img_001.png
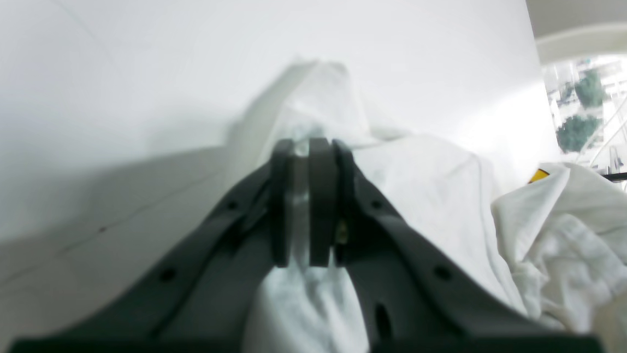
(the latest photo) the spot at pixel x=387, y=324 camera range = 0.077 m
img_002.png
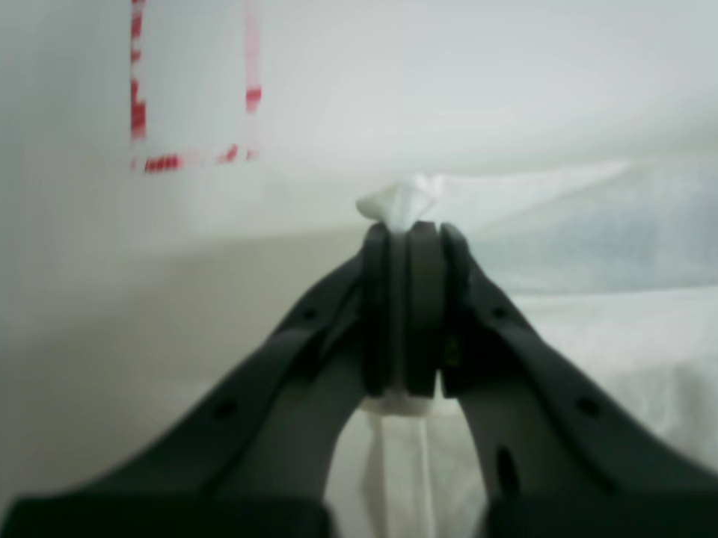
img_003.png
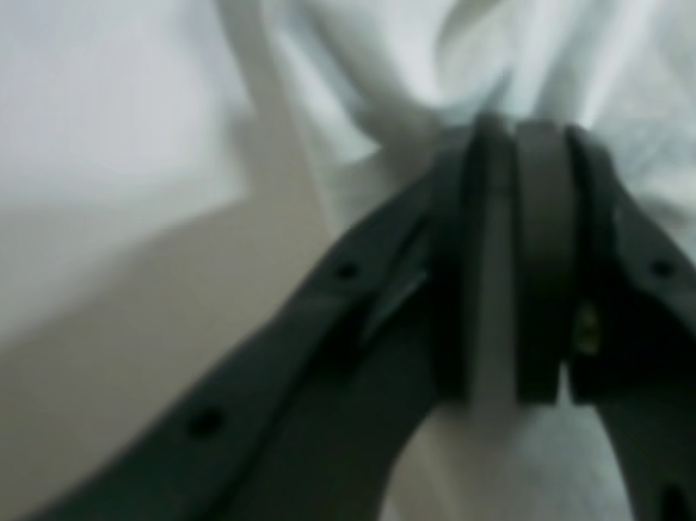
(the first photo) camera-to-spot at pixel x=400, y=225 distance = 0.077 m
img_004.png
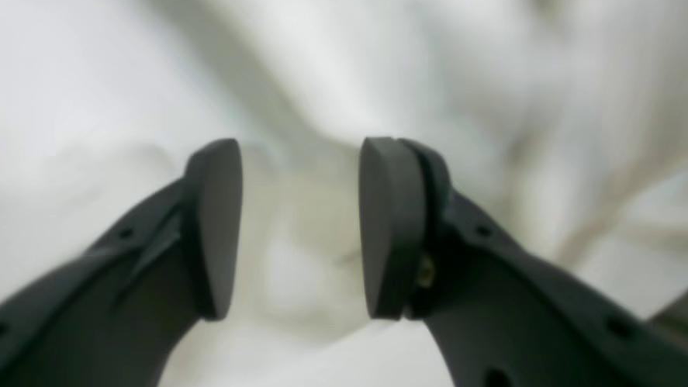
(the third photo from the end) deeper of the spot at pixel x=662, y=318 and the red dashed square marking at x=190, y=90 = The red dashed square marking at x=190, y=90
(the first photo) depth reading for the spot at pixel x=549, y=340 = 0.042 m
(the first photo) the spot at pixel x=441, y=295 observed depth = 0.058 m
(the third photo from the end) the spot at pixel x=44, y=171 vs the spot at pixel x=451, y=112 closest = The spot at pixel x=451, y=112
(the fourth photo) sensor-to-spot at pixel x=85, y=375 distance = 0.063 m
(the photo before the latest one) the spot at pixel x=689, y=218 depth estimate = 0.120 m
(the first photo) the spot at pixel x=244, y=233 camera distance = 0.080 m
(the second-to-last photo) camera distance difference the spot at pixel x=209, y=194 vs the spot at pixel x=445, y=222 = 0.020 m
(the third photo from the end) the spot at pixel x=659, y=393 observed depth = 0.149 m
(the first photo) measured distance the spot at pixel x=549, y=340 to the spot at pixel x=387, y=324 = 0.041 m
